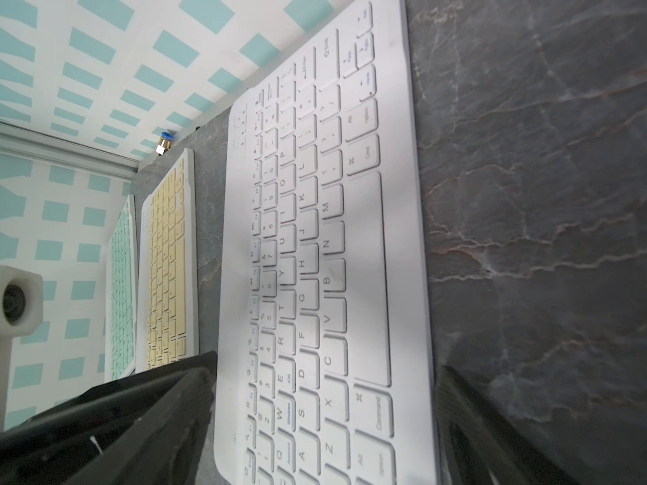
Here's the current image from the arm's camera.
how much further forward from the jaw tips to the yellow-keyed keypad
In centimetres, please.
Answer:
about 12.8 centimeters
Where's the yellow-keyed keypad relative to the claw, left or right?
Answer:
left
